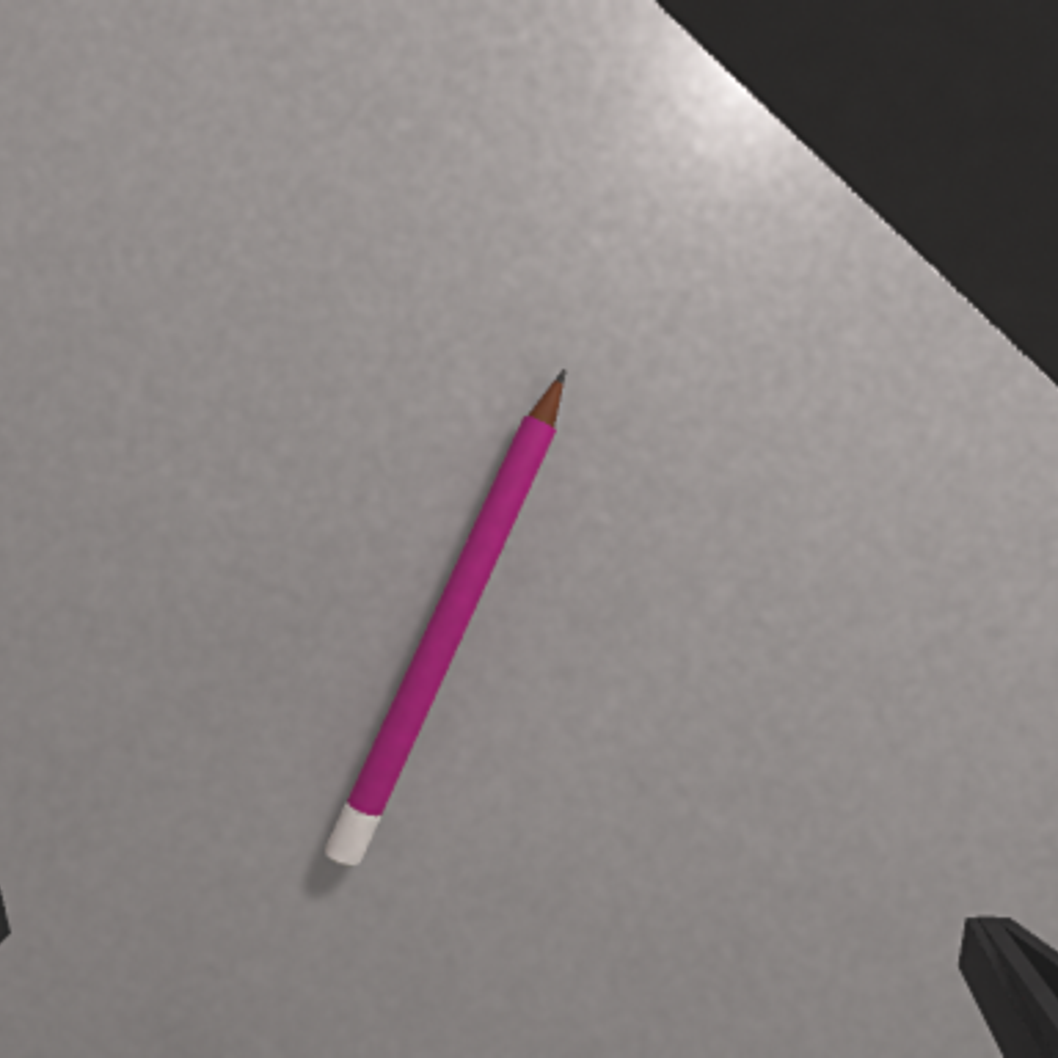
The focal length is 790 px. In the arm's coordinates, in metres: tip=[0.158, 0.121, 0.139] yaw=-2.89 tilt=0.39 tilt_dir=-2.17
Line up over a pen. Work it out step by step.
Pen: pixel (444, 632)
Spot straight below the gripper: (424, 673)
Error right in the image ≈ 0.005 m
Error up in the image ≈ 0.010 m
Image right, in the arm's axes = (cos(yaw), sin(yaw)) = (cos(-2.89), sin(-2.89)) = (-0.969, -0.249)
Image up, in the arm's axes = (-sin(yaw), cos(yaw)) = (0.249, -0.969)
Move = error right × image right + error up × image up = 0.005 × (-0.969, -0.249) + 0.010 × (0.249, -0.969) = (-0.002, -0.011) m
Goal = tip + move = (0.158, 0.121) + (-0.002, -0.011) = (0.156, 0.110) m
Length of the move = √((-0.002)² + (-0.011)²) = 0.011 m
Lined up before moving (within 0.02 m)? 0.011 < 0.02, so yes
